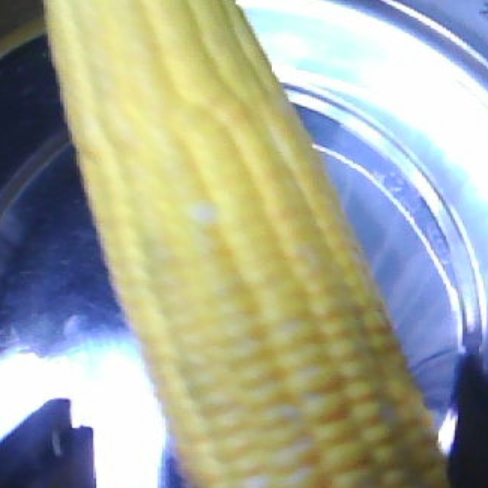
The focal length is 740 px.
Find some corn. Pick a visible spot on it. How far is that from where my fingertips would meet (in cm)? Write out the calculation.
Where the fingertips would meet: at (274, 445), depth ~ 11.7 cm
Corn: at (244, 319), depth ~ 10.3 cm
Forward = object depth - fingertip depth = 10.3 - 11.7 = -1.4 cm
Right of the fingertips ~ -0.5 cm
Down from the fingertips ~ -2.1 cm
Straight-line distance = sqrt(forward**2 + right**2 + down**2) = sqrt((-1.4)**2 + (-0.5)**2 + (-2.1)**2) = 2.6 cm
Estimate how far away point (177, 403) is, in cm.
10.7
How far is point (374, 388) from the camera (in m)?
0.106
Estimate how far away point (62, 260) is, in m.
0.184
